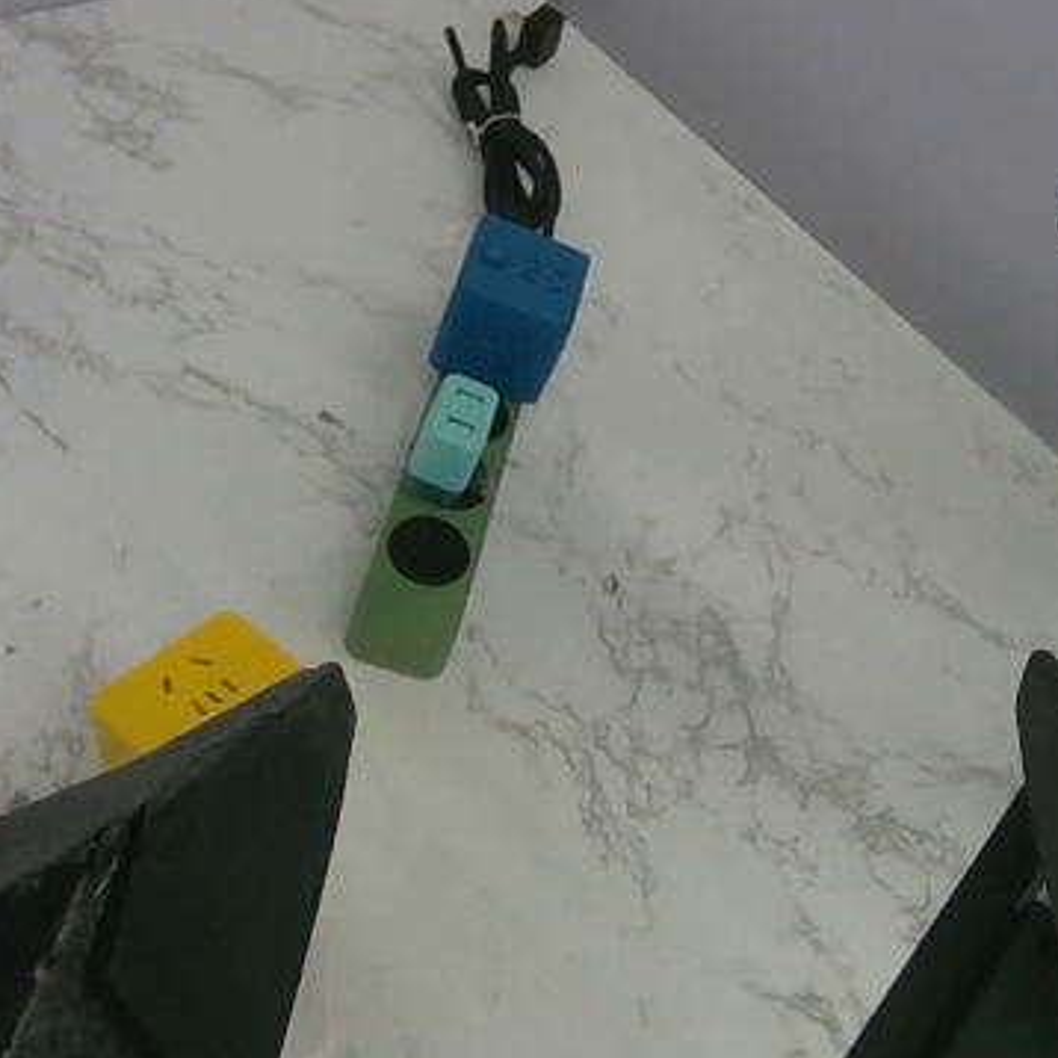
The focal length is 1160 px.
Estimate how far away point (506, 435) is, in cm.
58.5
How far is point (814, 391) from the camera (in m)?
0.741
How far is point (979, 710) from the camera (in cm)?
64.4
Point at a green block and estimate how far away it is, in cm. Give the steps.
Position in the image: (424, 565)
Endpoints: (388, 517), (483, 548)
Apparent size = sqrt((483 - 388)^2 + (548 - 517)^2) = 100 px
True size ≈ 4.5 cm
Depth = focal length * true size / apparent size = 1160 * 4.5 / 100 = 52.2 cm
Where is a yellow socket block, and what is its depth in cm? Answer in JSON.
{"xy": [220, 663], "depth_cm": 39.4}
